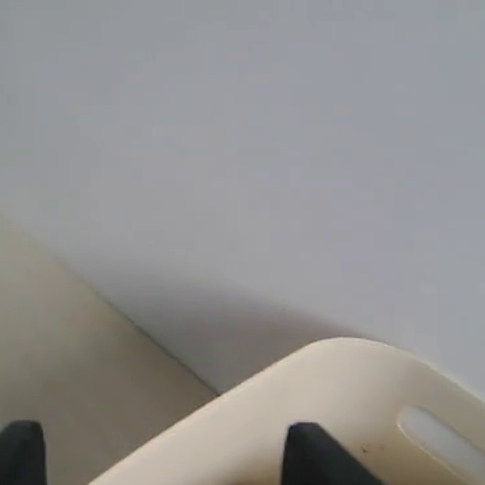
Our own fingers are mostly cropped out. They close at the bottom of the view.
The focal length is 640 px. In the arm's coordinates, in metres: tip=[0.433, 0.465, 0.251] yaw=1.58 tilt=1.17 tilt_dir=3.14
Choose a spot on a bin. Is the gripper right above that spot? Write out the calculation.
Bin: pixel (361, 380)
Spot straight below the gripper: below the image
Offset right in the image ≈ 0.128 m
Offset up in the image ≈ 0.175 m
Image right, in the arm's axes = (cos(yaw), sin(yaw)) = (cos(1.58), sin(1.58)) = (-0.009, 1.000)
Image up, in the arm's axes = (-sin(yaw), cos(yaw)) = (-1.000, -0.009)
Move = offset right · image right + offset up · image up = 0.128 · (-0.009, 1.000) + 0.175 · (-1.000, -0.009) = (-0.176, 0.126) m
Target = tip + move = (0.433, 0.465) + (-0.176, 0.126) = (0.257, 0.591) m
Distance to move = √((-0.176)² + 0.126²) = 0.216 m
Lined up (within 0.02 m)? 0.216 ≥ 0.02, so no
